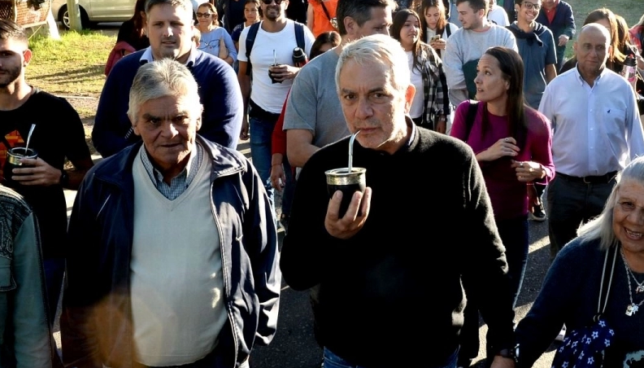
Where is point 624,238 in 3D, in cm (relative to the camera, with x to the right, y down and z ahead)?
(108, 20, 263)

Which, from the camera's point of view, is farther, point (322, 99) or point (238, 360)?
point (322, 99)

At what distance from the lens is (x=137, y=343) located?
2.68m

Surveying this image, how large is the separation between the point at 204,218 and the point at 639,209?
59.8 inches

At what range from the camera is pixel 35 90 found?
3.84m

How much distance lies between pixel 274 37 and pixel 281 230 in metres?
1.72

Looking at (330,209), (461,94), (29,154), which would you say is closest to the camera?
(330,209)

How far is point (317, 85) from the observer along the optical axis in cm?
427

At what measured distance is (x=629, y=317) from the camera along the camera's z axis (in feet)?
8.53

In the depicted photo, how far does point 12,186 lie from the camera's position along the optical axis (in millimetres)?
3683

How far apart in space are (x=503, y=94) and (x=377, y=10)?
890 millimetres

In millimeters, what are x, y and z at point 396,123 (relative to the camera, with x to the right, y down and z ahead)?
(235, -191, 2383)

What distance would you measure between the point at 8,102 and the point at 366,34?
6.44ft

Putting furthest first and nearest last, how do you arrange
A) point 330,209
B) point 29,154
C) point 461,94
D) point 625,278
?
point 461,94, point 29,154, point 625,278, point 330,209

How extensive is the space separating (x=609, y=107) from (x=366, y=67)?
2.84 m

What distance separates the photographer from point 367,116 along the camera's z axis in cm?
235

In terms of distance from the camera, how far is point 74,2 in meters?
21.7

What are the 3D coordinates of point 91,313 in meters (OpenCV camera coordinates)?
(-0.79, 0.45, 2.69)

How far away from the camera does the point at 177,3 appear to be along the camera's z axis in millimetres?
4228

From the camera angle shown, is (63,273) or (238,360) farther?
(63,273)

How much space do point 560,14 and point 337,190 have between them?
891cm

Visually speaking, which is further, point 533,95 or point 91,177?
point 533,95

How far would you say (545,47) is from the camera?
7335 millimetres
